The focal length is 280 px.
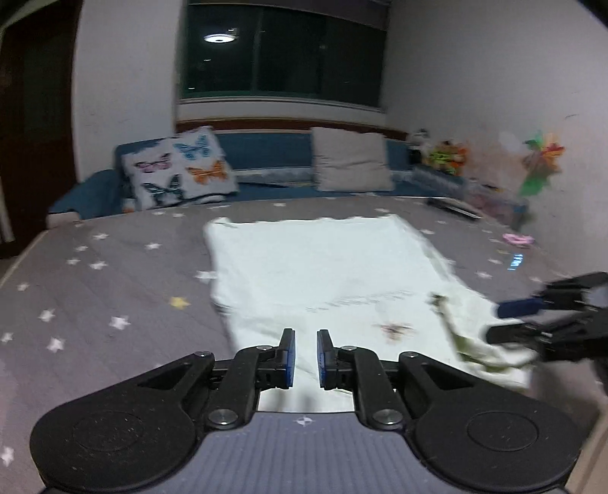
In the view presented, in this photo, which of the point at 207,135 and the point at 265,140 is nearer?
the point at 207,135

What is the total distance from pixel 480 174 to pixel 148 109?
2.416m

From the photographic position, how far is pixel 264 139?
5.768 ft

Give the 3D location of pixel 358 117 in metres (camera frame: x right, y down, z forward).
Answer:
(0.540, -1.524, 2.571)

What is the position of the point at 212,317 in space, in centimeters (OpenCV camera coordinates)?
(-10.1, 5.5, 29.0)

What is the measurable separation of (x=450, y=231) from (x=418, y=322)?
357mm

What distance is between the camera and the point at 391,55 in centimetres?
228.9

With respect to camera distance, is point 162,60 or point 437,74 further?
point 437,74

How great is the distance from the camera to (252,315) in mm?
291

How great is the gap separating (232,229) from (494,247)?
0.543 meters

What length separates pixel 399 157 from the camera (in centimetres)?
211.9

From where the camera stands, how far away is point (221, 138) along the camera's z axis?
165.3cm

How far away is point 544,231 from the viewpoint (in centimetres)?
127.8

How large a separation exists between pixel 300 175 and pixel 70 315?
6.047 ft

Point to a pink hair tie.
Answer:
(517, 238)

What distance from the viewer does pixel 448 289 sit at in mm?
364

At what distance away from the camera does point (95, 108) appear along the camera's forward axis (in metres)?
1.305

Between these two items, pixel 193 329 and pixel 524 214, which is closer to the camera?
pixel 193 329
